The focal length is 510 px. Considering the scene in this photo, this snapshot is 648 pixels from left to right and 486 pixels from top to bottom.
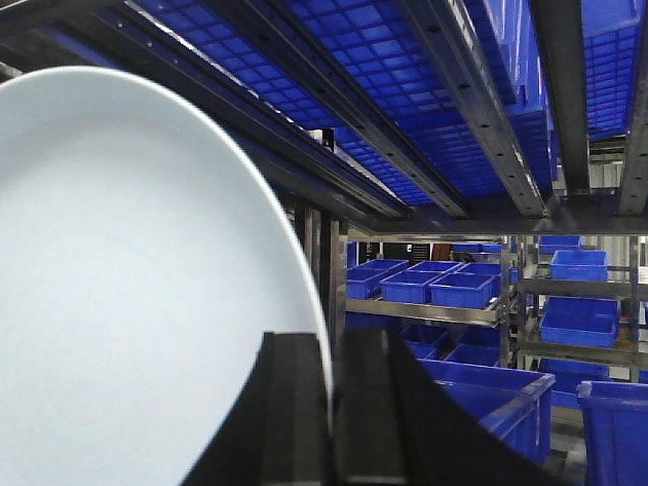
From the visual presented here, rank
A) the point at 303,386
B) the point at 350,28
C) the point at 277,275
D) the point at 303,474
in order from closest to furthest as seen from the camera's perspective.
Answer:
the point at 303,474, the point at 303,386, the point at 277,275, the point at 350,28

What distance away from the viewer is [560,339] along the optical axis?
2281 mm

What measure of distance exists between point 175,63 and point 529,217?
0.81m

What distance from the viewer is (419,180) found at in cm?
90.8

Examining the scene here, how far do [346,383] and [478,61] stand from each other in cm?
43.6

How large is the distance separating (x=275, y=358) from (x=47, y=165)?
0.12m

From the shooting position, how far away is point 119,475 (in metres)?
0.16

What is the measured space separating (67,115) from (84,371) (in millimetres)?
84

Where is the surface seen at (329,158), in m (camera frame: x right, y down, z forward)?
(0.009, -0.149, 0.893)

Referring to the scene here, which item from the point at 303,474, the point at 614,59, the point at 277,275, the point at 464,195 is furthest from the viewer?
the point at 464,195

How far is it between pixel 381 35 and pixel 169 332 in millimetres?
427

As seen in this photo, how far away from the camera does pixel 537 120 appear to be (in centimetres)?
69.1

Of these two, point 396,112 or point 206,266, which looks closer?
point 206,266

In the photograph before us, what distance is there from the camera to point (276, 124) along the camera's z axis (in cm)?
73.2

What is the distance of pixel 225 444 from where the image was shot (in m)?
0.08

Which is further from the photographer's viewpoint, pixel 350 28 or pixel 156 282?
pixel 350 28

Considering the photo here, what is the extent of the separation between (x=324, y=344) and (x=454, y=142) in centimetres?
74.8

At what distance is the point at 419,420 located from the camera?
8.1 centimetres

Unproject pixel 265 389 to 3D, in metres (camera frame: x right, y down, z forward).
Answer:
(-0.011, 0.026, 0.093)

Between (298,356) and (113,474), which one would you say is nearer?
(298,356)

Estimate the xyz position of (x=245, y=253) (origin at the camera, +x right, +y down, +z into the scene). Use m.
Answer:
(-0.023, 0.003, 0.151)

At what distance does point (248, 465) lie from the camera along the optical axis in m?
0.07

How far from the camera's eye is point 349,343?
0.353 feet
